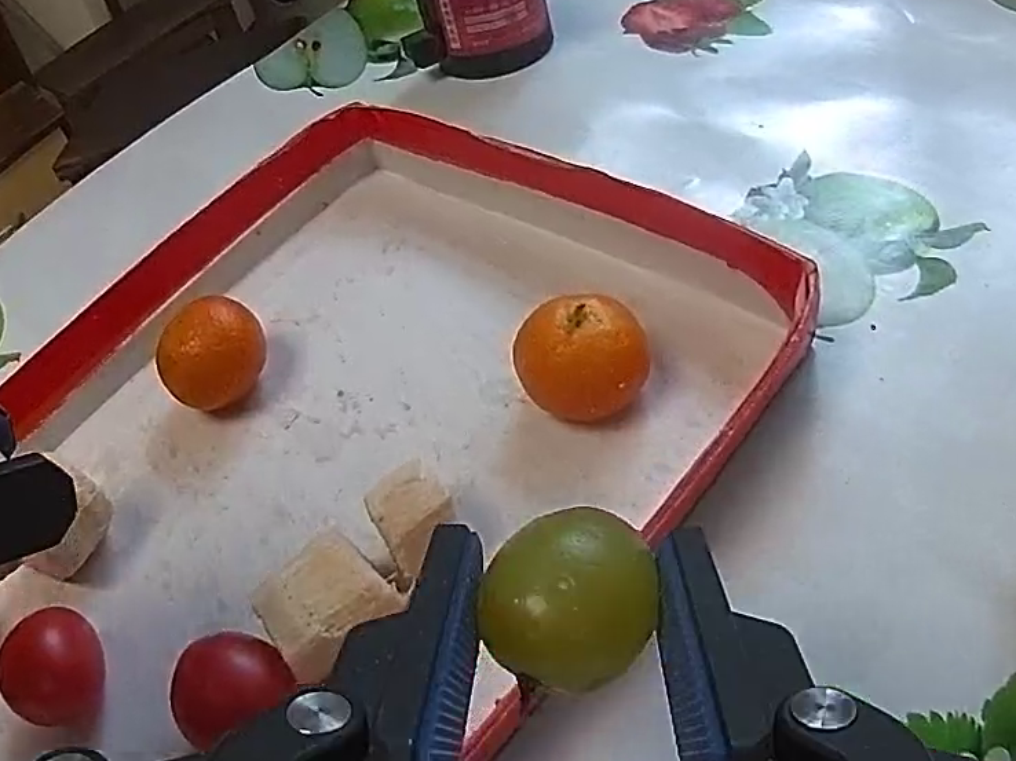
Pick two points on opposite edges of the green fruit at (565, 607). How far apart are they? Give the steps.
True span ≈ 2.7 cm
Edge pixels: (519, 678), (624, 520)
Span in the image = √((624 - 519)² + (678 - 520)²) = 190 px
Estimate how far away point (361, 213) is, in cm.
31.5
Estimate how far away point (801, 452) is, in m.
0.21
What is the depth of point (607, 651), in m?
0.11
